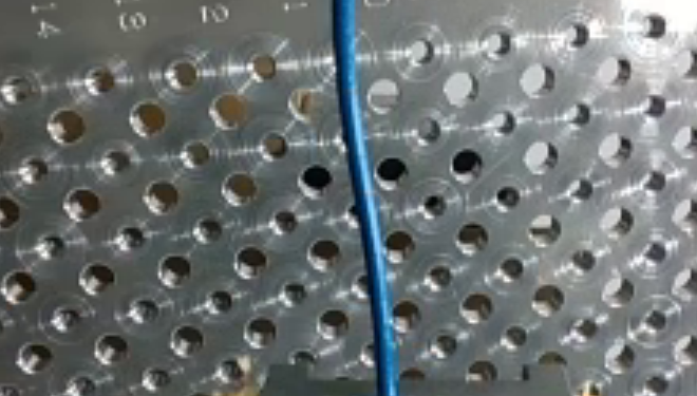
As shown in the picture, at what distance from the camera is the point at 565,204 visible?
25.6cm

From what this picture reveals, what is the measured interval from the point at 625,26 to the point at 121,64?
0.418 feet

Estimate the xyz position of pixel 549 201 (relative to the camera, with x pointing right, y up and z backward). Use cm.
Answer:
(5.4, -0.1, -25.5)

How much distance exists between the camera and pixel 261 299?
0.847 feet

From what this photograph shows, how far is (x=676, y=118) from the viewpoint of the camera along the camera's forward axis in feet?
0.82

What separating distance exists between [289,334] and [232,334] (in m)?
0.01

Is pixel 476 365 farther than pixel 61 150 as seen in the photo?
Yes

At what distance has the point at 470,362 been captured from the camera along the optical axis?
0.26 m

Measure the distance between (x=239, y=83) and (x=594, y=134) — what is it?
9.3 cm

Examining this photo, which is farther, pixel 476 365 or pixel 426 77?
pixel 476 365

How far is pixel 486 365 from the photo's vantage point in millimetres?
268

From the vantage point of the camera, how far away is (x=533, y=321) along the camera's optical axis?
0.26 meters

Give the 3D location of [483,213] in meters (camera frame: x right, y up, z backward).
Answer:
(0.036, -0.004, -0.256)

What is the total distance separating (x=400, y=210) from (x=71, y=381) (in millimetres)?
101

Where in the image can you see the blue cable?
(362,204)

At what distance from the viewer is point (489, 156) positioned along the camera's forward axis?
0.828ft

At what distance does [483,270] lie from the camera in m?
0.26
